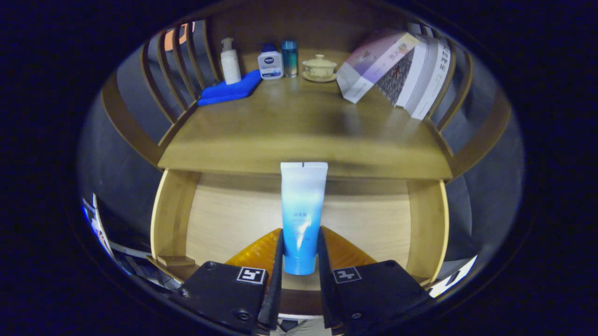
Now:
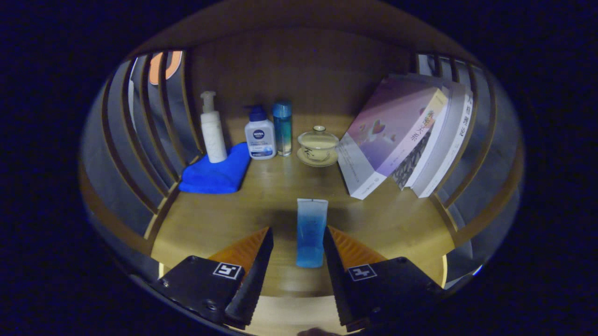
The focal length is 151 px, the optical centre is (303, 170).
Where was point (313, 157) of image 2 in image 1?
[314, 74]
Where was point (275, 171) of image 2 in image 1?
[282, 86]
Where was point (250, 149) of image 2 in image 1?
[261, 72]
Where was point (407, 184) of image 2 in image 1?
[399, 102]
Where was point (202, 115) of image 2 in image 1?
[222, 53]
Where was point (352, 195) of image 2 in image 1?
[345, 97]
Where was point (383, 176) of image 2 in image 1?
[370, 82]
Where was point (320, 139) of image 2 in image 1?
[319, 61]
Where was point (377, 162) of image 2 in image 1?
[363, 70]
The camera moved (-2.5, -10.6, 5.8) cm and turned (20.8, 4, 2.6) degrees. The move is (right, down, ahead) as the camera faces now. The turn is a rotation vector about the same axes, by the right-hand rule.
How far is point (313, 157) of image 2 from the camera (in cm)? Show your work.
In image 1: (314, 74)
Lens distortion: too large to triangulate
Estimated depth ≈ 28.9 cm
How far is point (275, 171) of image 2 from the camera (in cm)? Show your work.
In image 1: (282, 86)
Lens distortion: too large to triangulate
Estimated depth ≈ 29.5 cm
